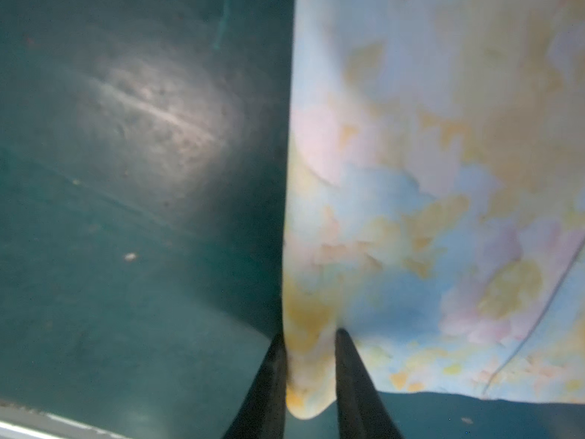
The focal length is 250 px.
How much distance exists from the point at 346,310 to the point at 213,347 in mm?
57

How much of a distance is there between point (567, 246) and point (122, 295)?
14.5 cm

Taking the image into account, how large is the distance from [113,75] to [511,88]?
0.292 feet

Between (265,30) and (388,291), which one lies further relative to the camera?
(388,291)

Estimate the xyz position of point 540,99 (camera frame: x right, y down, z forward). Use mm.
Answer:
(58, -26, 54)

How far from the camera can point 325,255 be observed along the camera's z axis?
0.073 metres

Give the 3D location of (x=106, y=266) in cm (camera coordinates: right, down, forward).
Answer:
(-5.7, 1.3, 8.2)

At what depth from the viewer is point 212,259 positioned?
0.082 meters

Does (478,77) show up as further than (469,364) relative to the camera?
No

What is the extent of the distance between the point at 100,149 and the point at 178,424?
13.1cm

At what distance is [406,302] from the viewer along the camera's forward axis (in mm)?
84

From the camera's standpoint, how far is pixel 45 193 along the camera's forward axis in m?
0.069

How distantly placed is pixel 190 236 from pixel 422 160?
67 millimetres

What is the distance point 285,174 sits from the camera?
0.068 meters

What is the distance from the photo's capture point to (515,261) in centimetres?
7.8

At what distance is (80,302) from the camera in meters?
0.089

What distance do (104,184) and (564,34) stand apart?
0.112 metres

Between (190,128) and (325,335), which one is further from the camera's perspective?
(325,335)

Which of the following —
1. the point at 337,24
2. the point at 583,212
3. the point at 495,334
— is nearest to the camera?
the point at 337,24

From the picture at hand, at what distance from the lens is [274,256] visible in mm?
83

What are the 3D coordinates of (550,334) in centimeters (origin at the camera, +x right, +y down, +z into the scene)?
(10.0, 4.1, 9.4)

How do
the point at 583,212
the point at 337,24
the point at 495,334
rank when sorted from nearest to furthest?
the point at 337,24 < the point at 583,212 < the point at 495,334

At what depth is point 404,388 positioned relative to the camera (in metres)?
0.108
